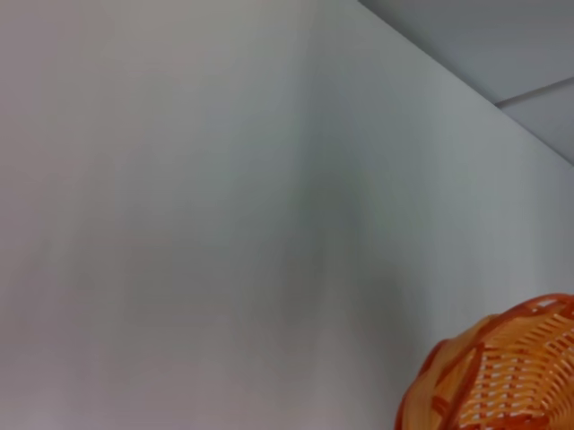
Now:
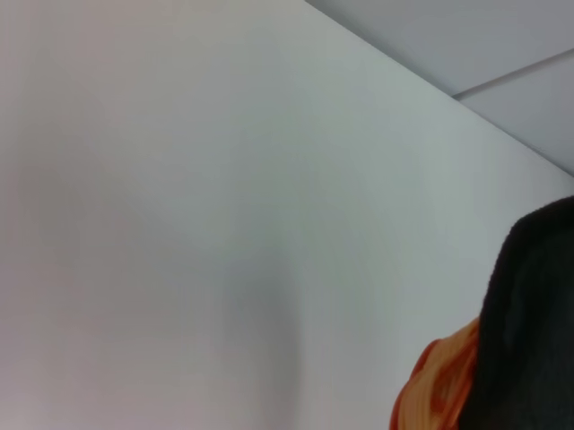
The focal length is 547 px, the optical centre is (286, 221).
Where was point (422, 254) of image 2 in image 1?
[463, 256]
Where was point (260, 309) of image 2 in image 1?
[312, 298]
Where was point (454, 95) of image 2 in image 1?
[496, 103]
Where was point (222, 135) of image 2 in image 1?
[283, 130]
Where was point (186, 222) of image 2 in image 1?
[248, 210]
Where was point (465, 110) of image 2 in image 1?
[507, 118]
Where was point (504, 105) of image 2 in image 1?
[545, 115]
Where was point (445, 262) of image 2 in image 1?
[484, 265]
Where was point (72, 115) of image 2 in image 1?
[152, 103]
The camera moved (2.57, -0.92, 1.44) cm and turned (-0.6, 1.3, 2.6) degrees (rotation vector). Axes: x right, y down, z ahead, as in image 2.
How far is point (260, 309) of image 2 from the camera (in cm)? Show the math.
Same point in image 1: (312, 298)
Lens distortion: small
With the camera's turn undone = (312, 298) rotated by (0.6, -1.3, -2.6) degrees = (303, 291)
Shift in x = 303 − 260 = 43 px
Pixels from centre = 303 − 286 = 17 px
Depth = (focal length × move right − pixels from centre × move ahead) / shift = (547 × 2.57 − 17 × 1.44) / 43 = (1405.79 − 24.48) / 43 = 1381.31 / 43 = 32.1 cm
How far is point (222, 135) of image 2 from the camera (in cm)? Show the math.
Same point in image 1: (283, 130)
Lens distortion: small
With the camera's turn undone = (283, 130) rotated by (0.6, -1.3, -2.6) degrees = (266, 125)
Shift in x = 266 − 222 = 44 px
Pixels from centre = 266 − 286 = -20 px
Depth = (focal length × move right − pixels from centre × move ahead) / shift = (547 × 2.57 − (-20) × 1.44) / 44 = (1405.79 − (-28.8)) / 44 = 1434.59 / 44 = 32.6 cm
